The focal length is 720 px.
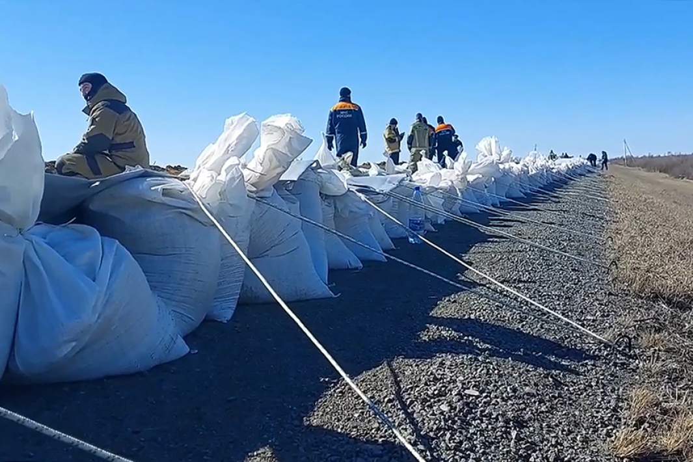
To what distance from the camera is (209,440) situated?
90.7 inches

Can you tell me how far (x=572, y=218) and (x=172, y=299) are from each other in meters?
8.36

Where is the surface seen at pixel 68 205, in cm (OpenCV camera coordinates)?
(-128, -12, 332)

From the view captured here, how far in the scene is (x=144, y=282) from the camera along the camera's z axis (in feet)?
9.39

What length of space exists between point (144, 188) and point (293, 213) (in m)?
1.10

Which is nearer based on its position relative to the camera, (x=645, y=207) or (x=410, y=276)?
(x=410, y=276)

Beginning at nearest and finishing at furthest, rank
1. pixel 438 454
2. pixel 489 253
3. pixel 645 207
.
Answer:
pixel 438 454 → pixel 489 253 → pixel 645 207

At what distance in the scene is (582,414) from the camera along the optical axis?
102 inches

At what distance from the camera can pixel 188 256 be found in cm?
330

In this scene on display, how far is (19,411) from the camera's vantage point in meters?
2.34

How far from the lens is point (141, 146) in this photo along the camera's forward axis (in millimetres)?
4816

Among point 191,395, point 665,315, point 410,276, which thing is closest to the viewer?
point 191,395

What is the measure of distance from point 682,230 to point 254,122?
279 inches

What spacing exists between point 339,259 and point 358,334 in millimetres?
1567

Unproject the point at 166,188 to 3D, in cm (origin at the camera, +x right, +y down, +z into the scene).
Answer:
(-84, -20, 336)

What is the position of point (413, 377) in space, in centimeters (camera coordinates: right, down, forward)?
(27, 59, 288)

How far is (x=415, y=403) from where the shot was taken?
261 cm

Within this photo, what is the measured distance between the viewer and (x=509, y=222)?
9.45 meters

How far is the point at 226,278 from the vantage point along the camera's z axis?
3.62m

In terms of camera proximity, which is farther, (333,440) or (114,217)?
(114,217)

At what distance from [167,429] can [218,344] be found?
897 millimetres

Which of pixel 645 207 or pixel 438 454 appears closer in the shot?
pixel 438 454

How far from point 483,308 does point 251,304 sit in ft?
4.36
